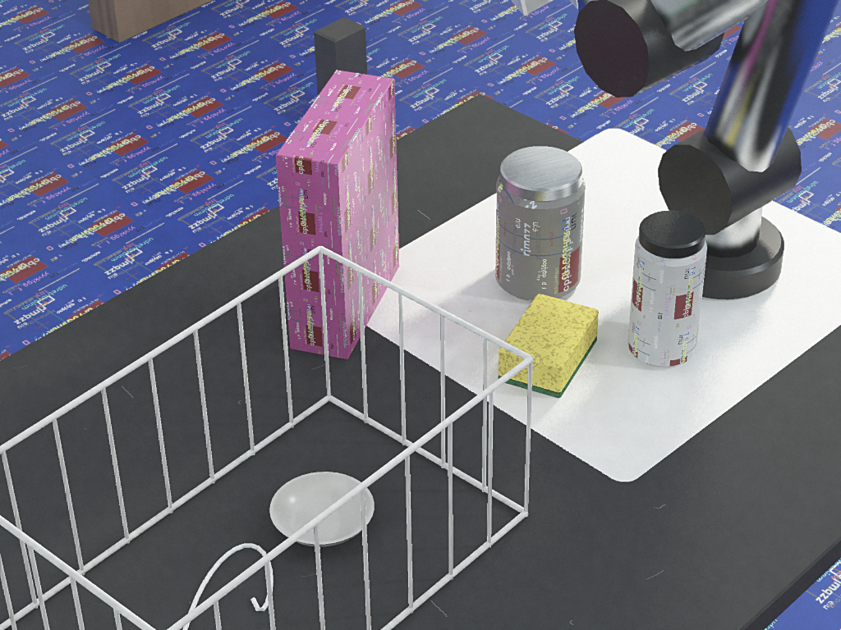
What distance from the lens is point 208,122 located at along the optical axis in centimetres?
333.3

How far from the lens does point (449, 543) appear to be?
142.9cm

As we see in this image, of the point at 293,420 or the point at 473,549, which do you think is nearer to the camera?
the point at 473,549

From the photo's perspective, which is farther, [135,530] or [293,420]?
[293,420]

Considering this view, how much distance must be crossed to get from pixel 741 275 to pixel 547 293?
7.46 inches

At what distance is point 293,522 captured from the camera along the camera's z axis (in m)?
1.503

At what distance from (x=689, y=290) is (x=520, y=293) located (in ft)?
0.648

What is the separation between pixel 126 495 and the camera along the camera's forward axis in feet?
5.051

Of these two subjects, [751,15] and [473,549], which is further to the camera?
[751,15]

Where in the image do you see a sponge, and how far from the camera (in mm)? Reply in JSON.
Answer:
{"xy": [550, 344], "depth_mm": 1636}

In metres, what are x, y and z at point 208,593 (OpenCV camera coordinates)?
(-0.173, 0.227, 1.445)

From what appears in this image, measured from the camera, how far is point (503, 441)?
1.588 meters

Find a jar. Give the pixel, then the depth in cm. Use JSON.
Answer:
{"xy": [667, 288], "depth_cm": 160.4}

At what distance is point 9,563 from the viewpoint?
1.475 meters

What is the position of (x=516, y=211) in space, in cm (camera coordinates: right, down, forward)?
(9.1, -9.9, 168.8)

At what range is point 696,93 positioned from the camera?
133.65 inches

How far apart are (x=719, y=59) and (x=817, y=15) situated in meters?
1.984

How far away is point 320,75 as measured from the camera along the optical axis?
318.6cm

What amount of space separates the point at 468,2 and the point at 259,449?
89.53 inches
